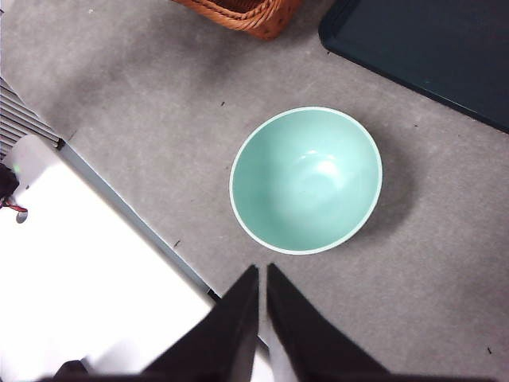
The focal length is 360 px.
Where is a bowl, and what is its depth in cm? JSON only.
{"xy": [306, 180], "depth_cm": 33.0}
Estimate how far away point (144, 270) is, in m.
0.366
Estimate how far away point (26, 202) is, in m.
0.453
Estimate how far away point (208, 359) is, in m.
0.070
